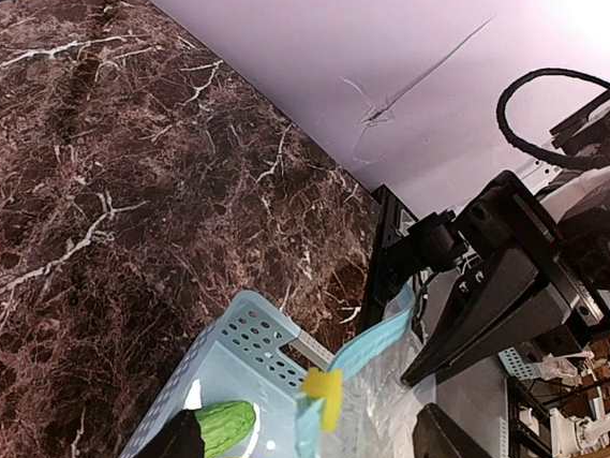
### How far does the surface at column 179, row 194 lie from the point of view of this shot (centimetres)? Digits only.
40.2

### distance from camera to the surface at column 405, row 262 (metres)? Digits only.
0.568

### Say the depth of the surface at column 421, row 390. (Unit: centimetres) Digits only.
14.6

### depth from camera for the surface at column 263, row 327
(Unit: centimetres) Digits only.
30.8

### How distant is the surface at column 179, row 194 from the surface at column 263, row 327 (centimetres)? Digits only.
18.9

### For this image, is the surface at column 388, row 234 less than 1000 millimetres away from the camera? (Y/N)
Y.

